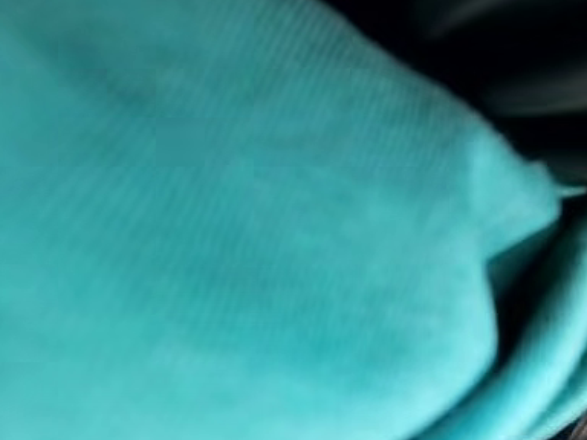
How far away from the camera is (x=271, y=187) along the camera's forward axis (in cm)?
5.8

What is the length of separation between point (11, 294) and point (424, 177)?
0.05 metres

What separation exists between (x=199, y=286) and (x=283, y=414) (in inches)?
0.76

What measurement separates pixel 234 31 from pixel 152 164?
1.8 centimetres

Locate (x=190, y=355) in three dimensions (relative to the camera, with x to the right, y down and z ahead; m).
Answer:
(-0.012, 0.016, 0.055)

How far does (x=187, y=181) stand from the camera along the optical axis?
0.06 meters

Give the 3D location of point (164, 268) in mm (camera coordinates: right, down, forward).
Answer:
(-14, 6, 55)

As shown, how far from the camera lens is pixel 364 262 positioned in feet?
0.19

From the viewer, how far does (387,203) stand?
0.06 metres

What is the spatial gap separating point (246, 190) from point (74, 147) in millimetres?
18

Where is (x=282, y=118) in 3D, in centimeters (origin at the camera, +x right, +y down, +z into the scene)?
(-0.1, -1.2, 5.8)

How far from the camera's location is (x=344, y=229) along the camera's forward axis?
59 millimetres

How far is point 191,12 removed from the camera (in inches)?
2.24

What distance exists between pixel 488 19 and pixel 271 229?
0.120 feet

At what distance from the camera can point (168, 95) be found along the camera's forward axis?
2.20 inches

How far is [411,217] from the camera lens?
5.9cm

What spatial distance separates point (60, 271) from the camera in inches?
2.11
